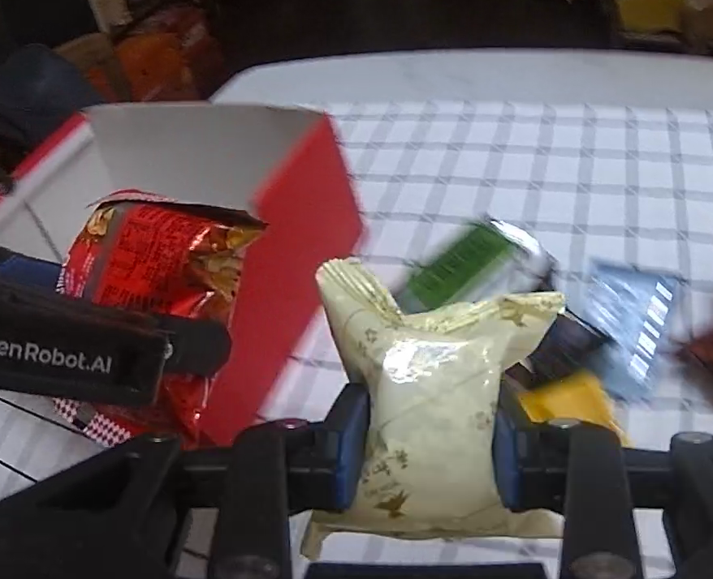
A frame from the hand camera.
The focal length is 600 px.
Quick one: depth of the point at x=532, y=127? Answer in a sentence. The camera sees the point at x=532, y=127 at a depth of 50.8 cm.
Can you tell if the point at x=494, y=216 is closer to the camera than the pale cream snack pouch located at x=433, y=410? Return a boolean. False
Camera distance of the point at x=625, y=309? Answer in a sentence. The distance from the camera to the point at x=625, y=309 is 33.0 cm.
The point at x=184, y=45 farther than the point at x=556, y=375 by? Answer in a sentence. The extra depth of the point at x=184, y=45 over the point at x=556, y=375 is 201.6 cm.
